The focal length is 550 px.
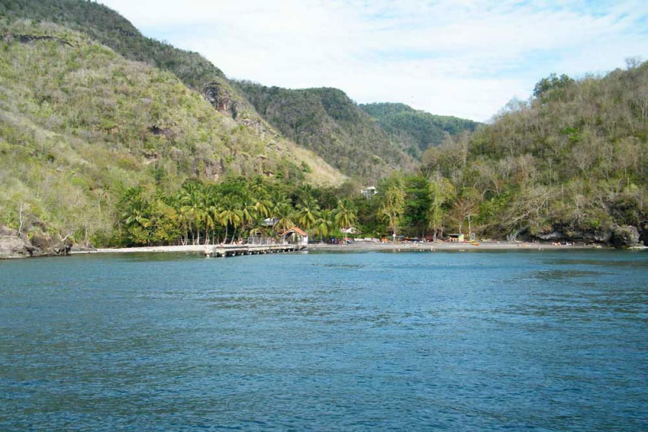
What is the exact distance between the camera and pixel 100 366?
68.9ft

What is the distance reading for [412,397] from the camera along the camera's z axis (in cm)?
1767

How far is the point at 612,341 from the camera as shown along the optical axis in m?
24.7

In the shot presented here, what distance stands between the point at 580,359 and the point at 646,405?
16.4 feet

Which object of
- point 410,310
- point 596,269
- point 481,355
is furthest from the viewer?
point 596,269

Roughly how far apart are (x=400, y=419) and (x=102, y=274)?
43.8 metres

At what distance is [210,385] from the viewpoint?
18.9 meters

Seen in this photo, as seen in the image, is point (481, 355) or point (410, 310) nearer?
point (481, 355)

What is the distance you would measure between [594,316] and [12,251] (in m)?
72.1

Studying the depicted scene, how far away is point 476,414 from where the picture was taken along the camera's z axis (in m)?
16.2

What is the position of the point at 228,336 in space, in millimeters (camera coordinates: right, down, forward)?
(-4469, 5628, 25875)

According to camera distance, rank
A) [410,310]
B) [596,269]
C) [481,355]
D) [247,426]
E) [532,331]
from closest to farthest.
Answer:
[247,426] → [481,355] → [532,331] → [410,310] → [596,269]

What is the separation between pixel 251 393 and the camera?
1811 cm

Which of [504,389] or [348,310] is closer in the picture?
[504,389]

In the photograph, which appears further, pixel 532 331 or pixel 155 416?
pixel 532 331

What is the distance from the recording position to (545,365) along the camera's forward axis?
69.1 ft

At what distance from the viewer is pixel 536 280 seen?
47.5 metres

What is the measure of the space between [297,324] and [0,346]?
43.8 ft

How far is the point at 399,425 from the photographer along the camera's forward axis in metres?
15.5

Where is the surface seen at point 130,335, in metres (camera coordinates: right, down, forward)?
(-9.11, 5.62, 26.17)

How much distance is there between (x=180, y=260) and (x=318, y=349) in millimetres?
53361

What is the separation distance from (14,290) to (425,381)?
33.5 m

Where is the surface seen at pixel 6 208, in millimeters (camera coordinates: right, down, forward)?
(-43414, -1072, 75938)
